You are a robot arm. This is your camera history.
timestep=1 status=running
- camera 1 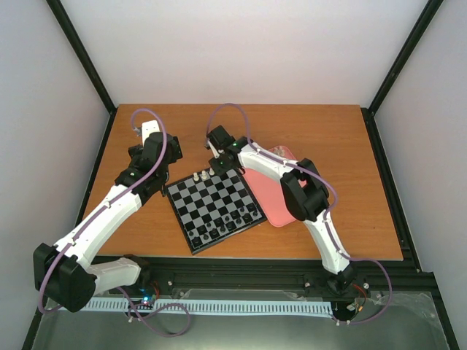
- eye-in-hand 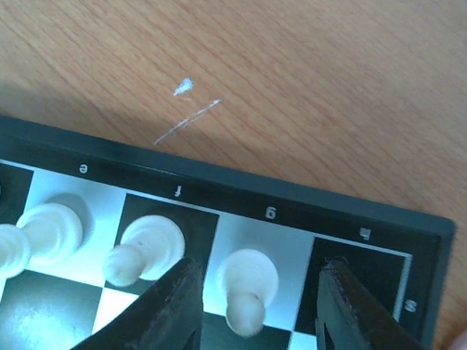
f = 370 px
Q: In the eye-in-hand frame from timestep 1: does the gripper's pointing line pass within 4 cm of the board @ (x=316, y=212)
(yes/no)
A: Yes
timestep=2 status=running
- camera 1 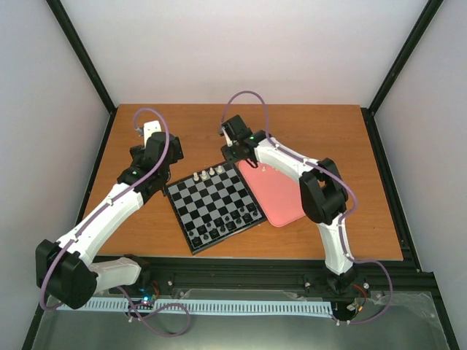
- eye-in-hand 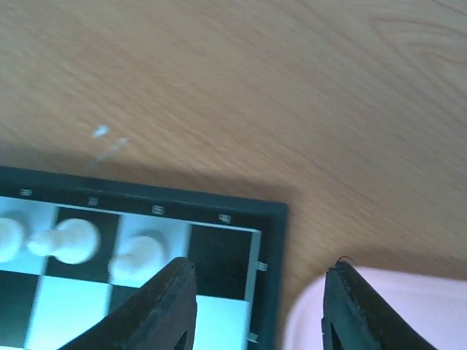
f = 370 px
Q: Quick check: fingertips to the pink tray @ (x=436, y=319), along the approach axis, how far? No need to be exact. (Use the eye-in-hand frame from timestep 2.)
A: 6 cm forward.
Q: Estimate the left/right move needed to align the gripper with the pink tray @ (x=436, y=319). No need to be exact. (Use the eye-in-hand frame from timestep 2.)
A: I'd say 9 cm to the right.
